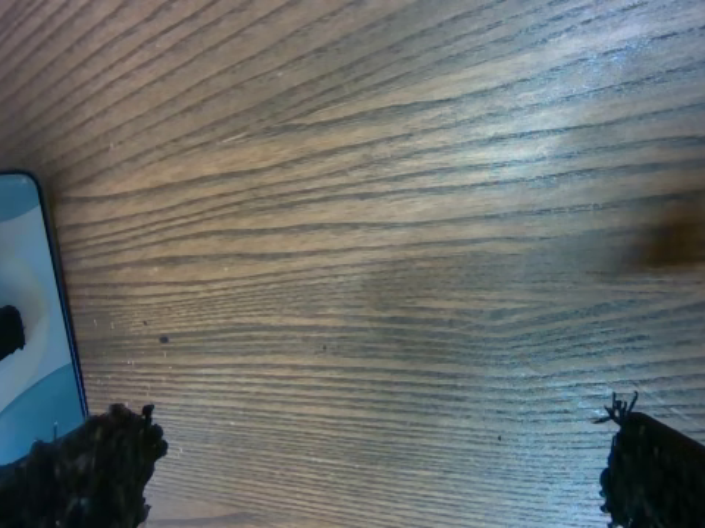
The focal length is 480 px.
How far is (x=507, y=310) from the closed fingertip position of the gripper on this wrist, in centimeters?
6.7

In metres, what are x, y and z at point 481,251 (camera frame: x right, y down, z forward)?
(0.039, -0.004, 0.144)

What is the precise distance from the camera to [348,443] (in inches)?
7.36

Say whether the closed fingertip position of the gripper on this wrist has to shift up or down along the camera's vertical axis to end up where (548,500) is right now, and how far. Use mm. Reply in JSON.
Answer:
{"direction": "down", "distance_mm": 44}

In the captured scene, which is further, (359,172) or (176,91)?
(176,91)

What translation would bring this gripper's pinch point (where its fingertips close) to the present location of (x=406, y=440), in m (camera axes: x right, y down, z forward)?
(0.013, 0.030, 0.079)

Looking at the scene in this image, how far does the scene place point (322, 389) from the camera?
0.187m

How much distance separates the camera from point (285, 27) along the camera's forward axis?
0.158 m

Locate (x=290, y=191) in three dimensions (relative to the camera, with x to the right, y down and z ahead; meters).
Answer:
(-0.022, -0.026, 0.172)

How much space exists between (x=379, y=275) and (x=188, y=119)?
9.6cm

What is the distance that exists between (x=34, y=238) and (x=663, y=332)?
26.6 centimetres

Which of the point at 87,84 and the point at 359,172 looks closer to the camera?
the point at 359,172

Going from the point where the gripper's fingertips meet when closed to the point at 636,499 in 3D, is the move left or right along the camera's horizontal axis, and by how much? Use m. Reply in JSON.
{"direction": "right", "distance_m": 0.045}

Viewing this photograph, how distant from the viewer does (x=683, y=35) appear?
10.7cm

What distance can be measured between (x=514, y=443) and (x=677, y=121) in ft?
0.351

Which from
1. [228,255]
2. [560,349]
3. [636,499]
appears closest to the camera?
[636,499]

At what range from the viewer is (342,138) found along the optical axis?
157mm

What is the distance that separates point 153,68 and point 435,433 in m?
0.174

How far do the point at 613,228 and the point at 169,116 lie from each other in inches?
6.45

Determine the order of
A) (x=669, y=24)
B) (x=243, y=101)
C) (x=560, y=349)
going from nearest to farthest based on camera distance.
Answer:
(x=669, y=24)
(x=560, y=349)
(x=243, y=101)

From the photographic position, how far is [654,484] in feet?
0.256

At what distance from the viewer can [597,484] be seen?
143mm

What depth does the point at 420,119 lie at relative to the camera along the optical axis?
0.143m

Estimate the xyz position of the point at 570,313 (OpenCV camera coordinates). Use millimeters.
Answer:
(64, 14, 135)

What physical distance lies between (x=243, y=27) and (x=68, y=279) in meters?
0.161

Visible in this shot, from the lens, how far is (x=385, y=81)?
0.146 m
